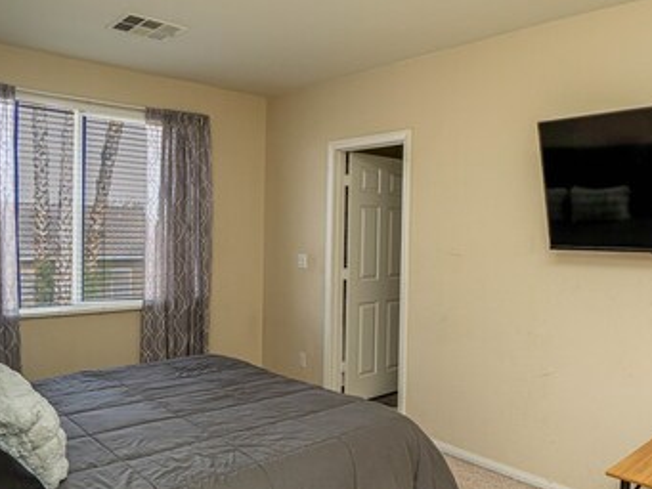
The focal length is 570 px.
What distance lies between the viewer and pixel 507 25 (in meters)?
3.02

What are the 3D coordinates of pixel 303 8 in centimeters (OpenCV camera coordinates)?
(-10, -121, 302)

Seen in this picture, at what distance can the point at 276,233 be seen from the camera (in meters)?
5.09

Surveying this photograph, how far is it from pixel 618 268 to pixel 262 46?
8.27ft

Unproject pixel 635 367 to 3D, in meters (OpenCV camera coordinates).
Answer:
(1.51, 0.61, 2.54)

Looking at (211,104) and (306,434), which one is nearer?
(306,434)

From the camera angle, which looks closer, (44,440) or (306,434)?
(44,440)

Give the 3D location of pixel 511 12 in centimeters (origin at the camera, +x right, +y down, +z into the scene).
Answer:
(96, -120, 283)

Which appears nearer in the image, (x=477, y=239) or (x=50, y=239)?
(x=477, y=239)

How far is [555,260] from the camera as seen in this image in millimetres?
2894

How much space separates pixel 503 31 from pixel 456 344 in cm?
189

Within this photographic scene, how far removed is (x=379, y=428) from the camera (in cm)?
247

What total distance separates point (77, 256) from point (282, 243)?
1.48m

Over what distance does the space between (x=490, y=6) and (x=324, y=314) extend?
2632 mm

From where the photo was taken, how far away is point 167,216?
4.59 meters

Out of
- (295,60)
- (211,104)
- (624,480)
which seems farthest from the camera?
(211,104)

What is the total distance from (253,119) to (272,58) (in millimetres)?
1220

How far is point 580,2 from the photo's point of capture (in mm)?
2628

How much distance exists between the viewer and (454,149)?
3455 mm

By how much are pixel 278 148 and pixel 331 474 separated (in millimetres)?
3347

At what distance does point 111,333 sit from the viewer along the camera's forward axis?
4519 mm

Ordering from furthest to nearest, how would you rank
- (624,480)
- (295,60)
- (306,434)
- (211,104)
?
(211,104) → (295,60) → (306,434) → (624,480)

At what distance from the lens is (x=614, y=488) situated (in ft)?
8.57
